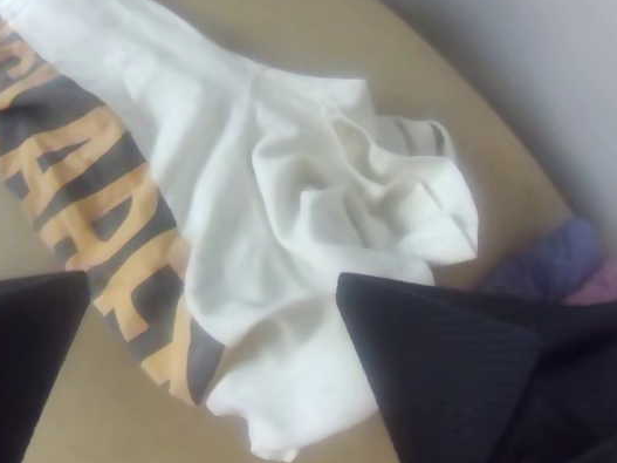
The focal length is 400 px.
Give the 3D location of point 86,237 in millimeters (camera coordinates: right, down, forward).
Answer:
(-141, 7, 231)

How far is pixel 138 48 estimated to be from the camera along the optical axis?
0.261 m

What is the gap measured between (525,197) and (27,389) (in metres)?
0.411

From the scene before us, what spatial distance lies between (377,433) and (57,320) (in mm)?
258

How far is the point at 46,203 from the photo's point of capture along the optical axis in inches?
8.84

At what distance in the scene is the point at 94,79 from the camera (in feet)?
0.810

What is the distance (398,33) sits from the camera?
0.350 meters

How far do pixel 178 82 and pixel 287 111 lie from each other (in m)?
0.083

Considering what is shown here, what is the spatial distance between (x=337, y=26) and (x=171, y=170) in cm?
20.2

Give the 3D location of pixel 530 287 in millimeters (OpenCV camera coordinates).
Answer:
(190, 52, 300)

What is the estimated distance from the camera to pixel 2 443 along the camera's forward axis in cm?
5.5

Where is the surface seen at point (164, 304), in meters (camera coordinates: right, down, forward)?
(-0.086, 0.046, 0.233)

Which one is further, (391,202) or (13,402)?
(391,202)

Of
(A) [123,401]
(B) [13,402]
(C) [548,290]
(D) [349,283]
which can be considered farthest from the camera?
(C) [548,290]

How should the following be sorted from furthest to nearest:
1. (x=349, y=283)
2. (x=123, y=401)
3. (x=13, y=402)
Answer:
(x=123, y=401) → (x=349, y=283) → (x=13, y=402)

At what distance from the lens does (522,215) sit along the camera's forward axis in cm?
35.7

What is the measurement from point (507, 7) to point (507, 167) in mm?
239

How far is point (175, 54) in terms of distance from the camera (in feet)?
0.882

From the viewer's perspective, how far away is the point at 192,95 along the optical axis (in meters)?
0.262

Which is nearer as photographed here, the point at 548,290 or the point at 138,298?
the point at 138,298

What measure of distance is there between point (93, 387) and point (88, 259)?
0.085 meters

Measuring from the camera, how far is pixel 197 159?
0.252 m
